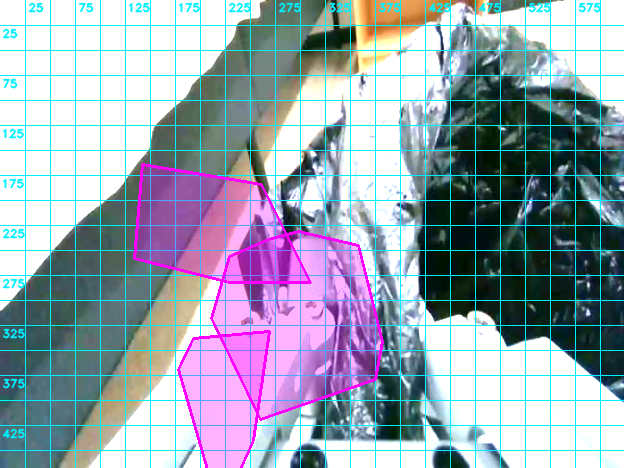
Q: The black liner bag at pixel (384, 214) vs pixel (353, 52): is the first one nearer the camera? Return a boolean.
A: true
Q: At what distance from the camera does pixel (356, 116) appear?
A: about 111mm
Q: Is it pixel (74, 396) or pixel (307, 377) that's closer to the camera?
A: pixel (307, 377)
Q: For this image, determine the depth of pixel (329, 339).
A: about 93mm
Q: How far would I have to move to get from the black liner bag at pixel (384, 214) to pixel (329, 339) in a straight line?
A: about 33mm
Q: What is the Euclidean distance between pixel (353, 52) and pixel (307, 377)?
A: about 1388mm
